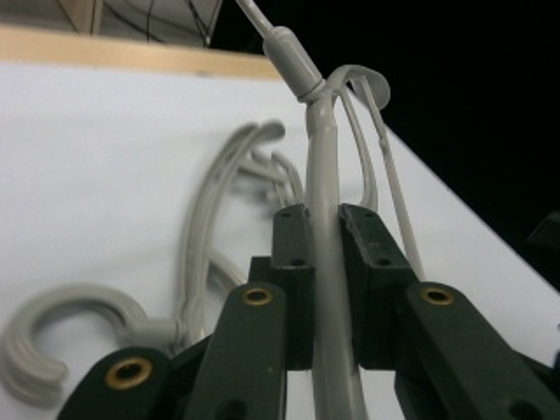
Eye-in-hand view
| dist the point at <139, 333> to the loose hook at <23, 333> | 0.055 meters. |
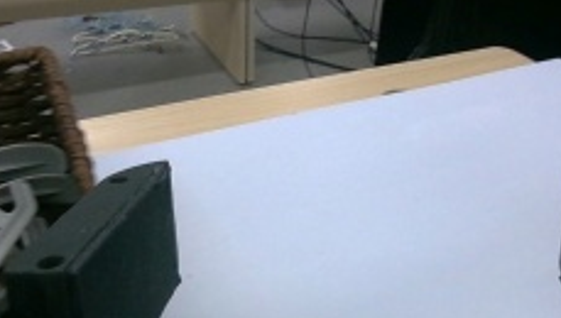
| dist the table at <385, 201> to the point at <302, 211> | 0.071 meters. |
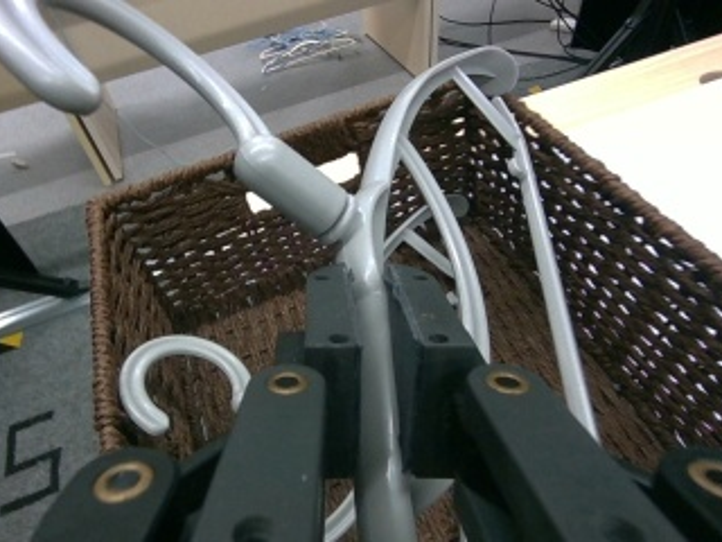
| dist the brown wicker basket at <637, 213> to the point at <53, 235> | 1.562 meters. |
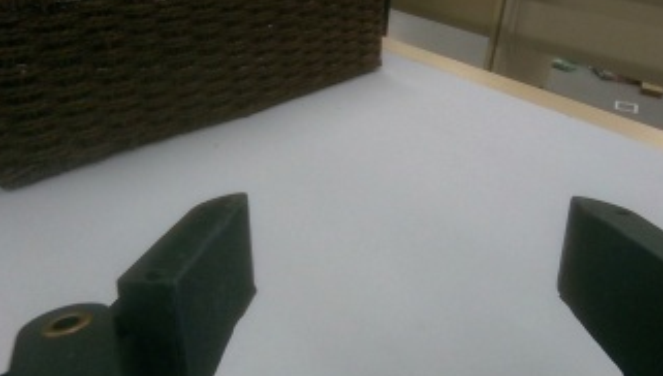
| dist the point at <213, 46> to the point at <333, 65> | 0.136 meters. |
